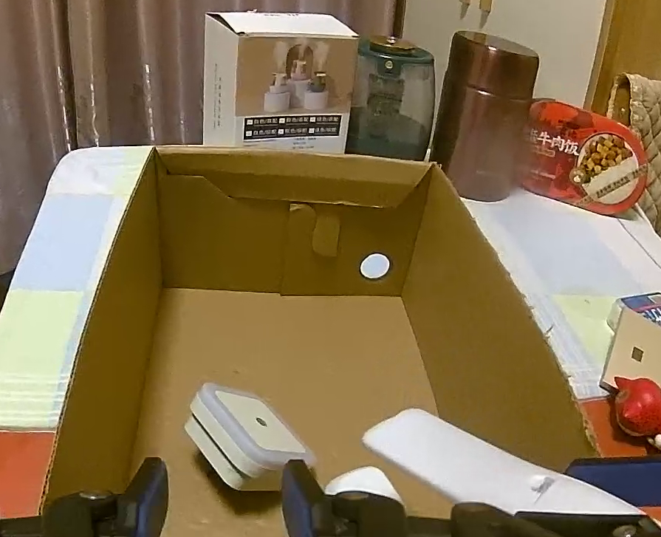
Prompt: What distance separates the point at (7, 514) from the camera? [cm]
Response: 25.9 cm

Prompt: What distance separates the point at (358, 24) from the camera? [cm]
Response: 148.6 cm

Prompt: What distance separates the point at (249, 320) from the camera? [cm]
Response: 42.9 cm

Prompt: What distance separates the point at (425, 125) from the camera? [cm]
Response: 64.6 cm

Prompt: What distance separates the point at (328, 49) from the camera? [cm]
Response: 53.8 cm

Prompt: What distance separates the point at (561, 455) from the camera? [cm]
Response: 22.5 cm

